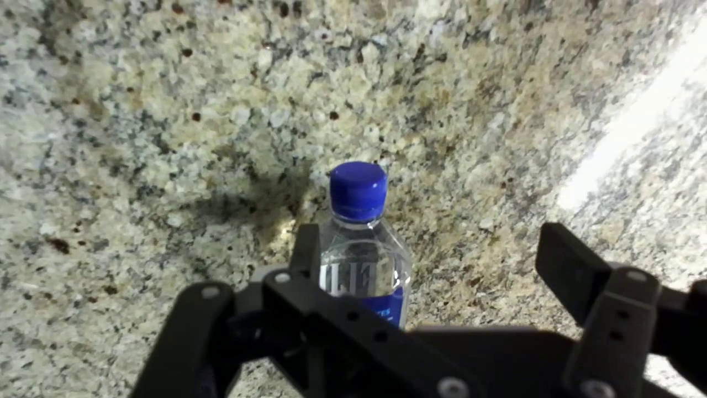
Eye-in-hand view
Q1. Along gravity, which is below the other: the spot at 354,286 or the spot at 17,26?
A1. the spot at 17,26

